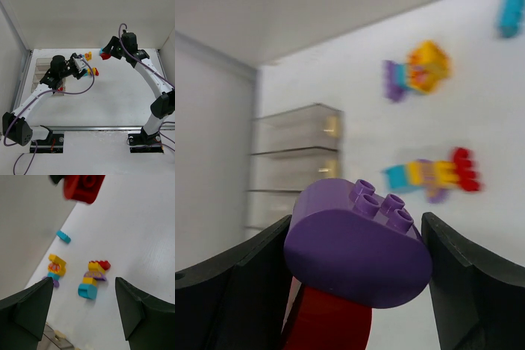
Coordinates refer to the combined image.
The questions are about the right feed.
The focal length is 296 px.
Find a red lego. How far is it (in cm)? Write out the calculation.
Location: (328, 325)
Edge pixels: (288, 320), (366, 344)
Size in pixels = √((366 − 288)² + (344 − 320)²) = 82 px
Real size ≈ 3.2 cm
Distance = focal length × real size ÷ size in pixels = 296 × 3.2 ÷ 82 = 11.6 cm
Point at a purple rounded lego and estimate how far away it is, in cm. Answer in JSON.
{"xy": [356, 250], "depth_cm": 11.4}
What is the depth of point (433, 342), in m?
0.426
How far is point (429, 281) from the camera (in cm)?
12.5
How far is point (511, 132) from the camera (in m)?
0.381
